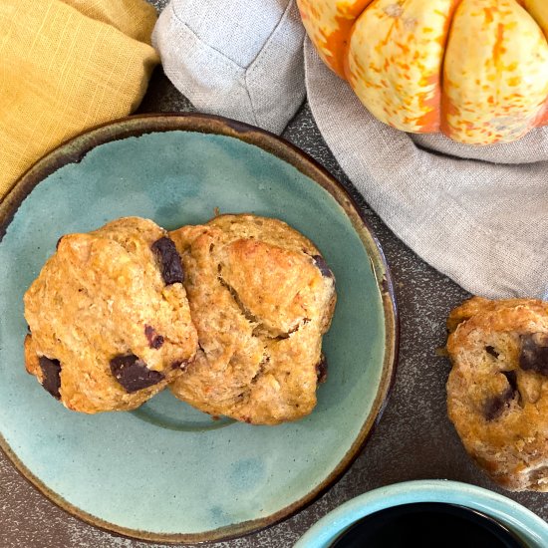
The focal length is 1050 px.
[request] Please work out how wide the chocolate chunk @ (134, 373) is.
[reply] 0.5 inches
[request] The scone @ (254, 319), the chocolate chunk @ (134, 373): bigger?
[reply] The scone
[request] how far away is the chocolate chunk @ (134, 373) from the camera in this shot
[reply] 15.0 inches
[request] So how far away from us is the scone @ (254, 319) in this picture?
[reply] 15.7 inches
[request] Measure the straight-line distance from the scone @ (254, 319) to the chocolate chunk @ (134, 373).
[reply] 2.0 inches
